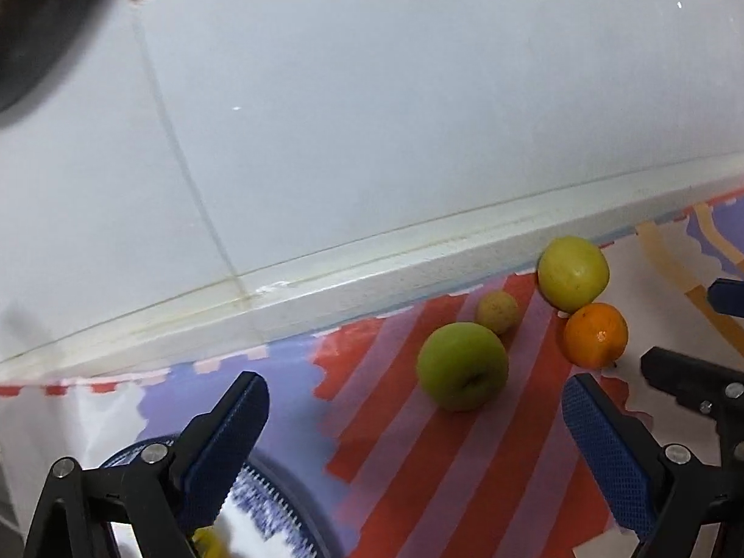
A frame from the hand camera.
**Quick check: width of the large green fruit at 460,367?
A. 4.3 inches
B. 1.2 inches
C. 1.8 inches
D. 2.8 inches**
C.

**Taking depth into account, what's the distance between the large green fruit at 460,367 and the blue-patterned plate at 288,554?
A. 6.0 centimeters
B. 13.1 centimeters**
B.

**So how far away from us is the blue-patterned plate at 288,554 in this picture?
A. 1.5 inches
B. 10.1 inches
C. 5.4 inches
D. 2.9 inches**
C.

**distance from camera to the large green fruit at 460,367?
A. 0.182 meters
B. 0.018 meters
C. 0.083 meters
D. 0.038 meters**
A.

